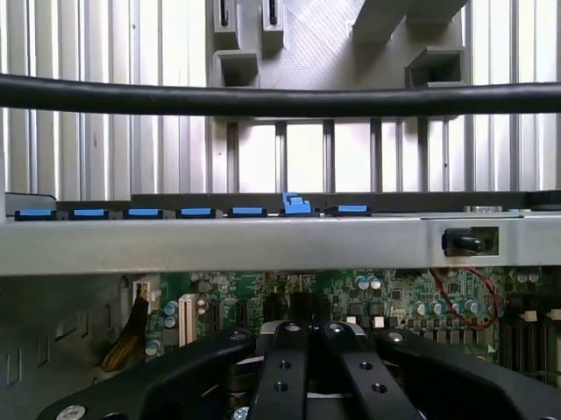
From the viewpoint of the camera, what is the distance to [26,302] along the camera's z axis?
146mm

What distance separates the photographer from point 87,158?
275mm

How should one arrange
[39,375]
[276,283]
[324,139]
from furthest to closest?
1. [324,139]
2. [276,283]
3. [39,375]

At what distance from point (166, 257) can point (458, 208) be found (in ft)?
0.78

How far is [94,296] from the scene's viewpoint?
204 mm

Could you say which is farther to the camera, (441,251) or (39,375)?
(39,375)

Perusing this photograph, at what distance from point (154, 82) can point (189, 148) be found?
60 millimetres

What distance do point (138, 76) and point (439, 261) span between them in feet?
0.87

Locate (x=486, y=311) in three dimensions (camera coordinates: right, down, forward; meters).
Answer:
(0.162, 0.077, 0.268)

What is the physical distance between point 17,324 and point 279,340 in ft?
0.38

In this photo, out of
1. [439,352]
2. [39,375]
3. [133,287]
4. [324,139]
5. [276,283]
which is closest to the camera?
[439,352]

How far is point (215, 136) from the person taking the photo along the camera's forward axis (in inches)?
11.04

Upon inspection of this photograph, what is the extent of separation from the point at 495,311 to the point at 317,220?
9.07 inches

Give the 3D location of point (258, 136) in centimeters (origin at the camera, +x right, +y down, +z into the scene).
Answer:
(-1.8, -6.4, 28.2)

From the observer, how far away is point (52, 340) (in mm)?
164

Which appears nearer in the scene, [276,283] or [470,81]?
[276,283]

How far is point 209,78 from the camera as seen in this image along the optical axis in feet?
0.91

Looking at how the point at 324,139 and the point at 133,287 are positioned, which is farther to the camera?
the point at 324,139

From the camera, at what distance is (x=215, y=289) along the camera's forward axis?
0.860 feet

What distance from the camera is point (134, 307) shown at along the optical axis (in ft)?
0.70

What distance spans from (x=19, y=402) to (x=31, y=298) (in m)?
0.04

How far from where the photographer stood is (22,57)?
27.3 cm

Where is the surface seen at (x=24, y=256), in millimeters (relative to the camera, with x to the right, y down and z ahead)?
(-81, 14, 108)
